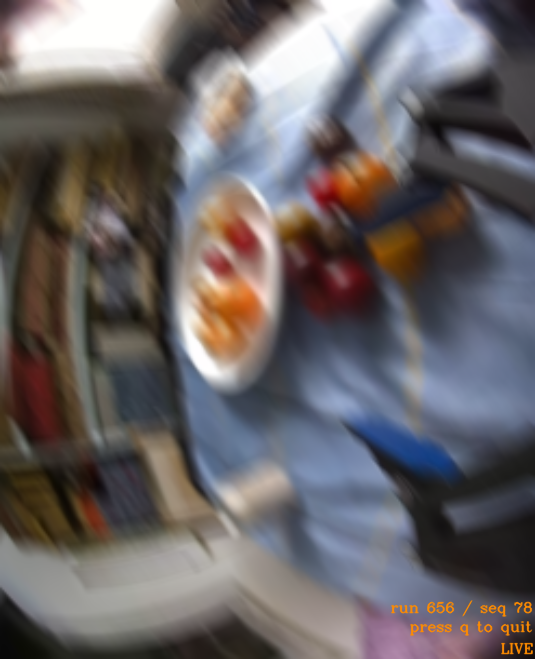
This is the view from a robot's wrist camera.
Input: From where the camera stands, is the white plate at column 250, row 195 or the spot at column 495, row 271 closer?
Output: The spot at column 495, row 271.
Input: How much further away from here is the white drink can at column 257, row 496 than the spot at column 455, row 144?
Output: Approx. 13 centimetres.
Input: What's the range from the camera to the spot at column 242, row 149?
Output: Approx. 30 centimetres.
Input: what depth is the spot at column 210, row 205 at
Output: Approx. 33 centimetres.
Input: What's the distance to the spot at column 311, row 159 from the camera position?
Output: Approx. 21 centimetres.
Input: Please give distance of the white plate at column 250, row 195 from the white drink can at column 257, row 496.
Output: Approx. 33 centimetres.
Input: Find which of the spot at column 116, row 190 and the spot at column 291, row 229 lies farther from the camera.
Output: The spot at column 116, row 190.
